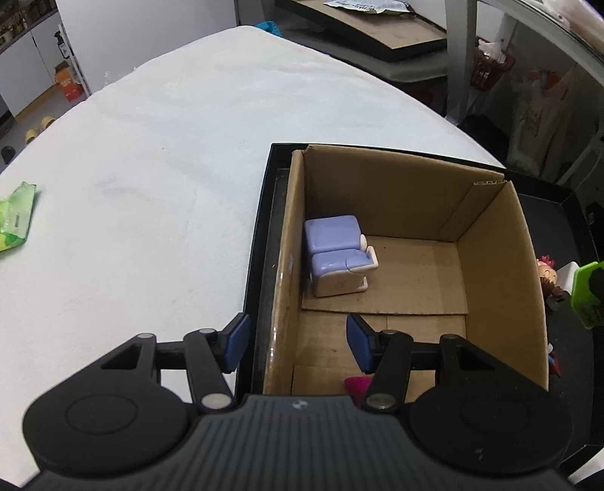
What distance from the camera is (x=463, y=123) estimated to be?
1.953ft

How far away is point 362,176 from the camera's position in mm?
176

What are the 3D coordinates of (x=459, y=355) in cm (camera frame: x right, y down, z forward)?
(5.5, 3.5, 8.0)

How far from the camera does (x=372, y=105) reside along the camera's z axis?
0.328 meters

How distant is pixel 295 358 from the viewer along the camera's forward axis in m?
0.189

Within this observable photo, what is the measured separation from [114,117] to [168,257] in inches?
12.31

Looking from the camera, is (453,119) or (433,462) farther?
(453,119)

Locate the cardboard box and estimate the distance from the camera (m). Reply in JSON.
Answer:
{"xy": [502, 272], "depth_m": 0.155}

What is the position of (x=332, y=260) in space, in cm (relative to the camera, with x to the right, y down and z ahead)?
(2.1, 0.5, 17.7)

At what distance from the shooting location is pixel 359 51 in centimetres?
46.2

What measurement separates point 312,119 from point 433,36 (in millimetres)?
629

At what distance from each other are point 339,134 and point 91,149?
0.353 meters

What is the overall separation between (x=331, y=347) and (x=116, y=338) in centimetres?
17.9

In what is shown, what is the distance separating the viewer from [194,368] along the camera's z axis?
7.3 centimetres

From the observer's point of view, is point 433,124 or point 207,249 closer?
point 207,249

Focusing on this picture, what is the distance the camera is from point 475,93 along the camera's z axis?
488 millimetres

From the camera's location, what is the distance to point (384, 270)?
217mm

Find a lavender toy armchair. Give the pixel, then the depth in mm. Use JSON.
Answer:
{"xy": [338, 261], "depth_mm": 177}

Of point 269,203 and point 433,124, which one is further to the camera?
point 433,124
